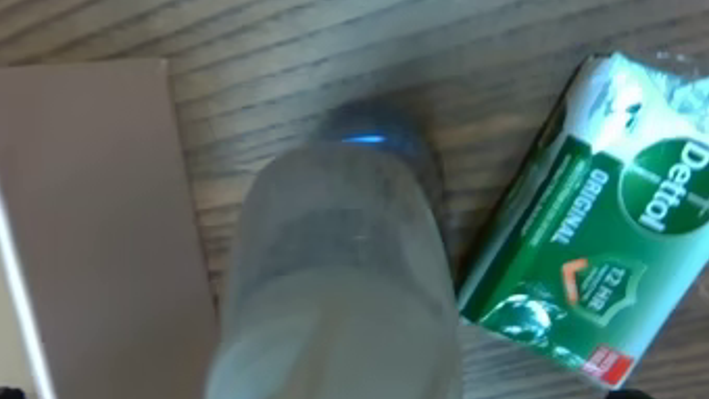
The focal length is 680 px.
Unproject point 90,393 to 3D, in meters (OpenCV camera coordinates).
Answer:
(-0.063, 0.046, 0.157)

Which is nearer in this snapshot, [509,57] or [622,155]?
[622,155]

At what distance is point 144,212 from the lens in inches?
7.62

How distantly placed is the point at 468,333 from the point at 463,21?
0.104 meters

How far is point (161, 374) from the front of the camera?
0.626 feet

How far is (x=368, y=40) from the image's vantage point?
217mm

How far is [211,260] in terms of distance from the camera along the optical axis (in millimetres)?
238

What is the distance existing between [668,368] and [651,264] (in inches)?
2.21

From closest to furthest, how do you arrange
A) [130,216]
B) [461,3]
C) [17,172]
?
[17,172] < [130,216] < [461,3]

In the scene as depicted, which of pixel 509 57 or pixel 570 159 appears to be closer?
pixel 570 159

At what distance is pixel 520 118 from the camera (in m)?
0.218

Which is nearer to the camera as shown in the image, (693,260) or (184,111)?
(693,260)

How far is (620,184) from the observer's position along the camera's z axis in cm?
19.0

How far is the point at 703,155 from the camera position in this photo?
0.613 ft

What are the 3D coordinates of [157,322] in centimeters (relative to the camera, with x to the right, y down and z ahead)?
(-5.7, 3.6, 19.3)

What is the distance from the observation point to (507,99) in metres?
0.217

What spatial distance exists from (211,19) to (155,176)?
0.186 ft

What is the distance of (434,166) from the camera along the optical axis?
0.220m

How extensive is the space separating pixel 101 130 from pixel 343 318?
0.331 ft

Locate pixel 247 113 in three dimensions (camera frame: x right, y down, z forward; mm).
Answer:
(-36, -29, 226)

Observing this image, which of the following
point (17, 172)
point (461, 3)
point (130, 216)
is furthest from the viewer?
point (461, 3)

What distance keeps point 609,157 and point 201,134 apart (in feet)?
0.423

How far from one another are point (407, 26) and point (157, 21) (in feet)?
0.274
